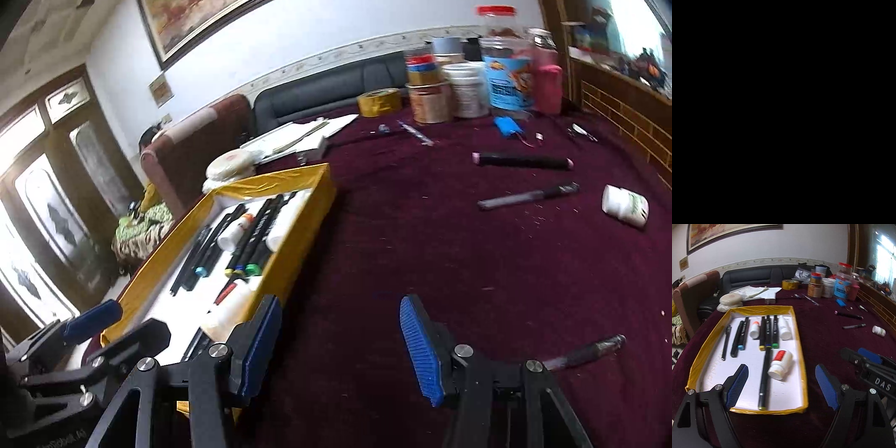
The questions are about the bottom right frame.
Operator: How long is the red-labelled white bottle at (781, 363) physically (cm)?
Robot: 6 cm
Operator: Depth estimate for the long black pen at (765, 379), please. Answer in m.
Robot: 0.19 m
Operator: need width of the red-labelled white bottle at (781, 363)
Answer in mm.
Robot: 37 mm
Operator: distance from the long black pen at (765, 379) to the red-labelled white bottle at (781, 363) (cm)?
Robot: 4 cm
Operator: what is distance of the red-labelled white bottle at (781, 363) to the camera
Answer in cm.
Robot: 19 cm
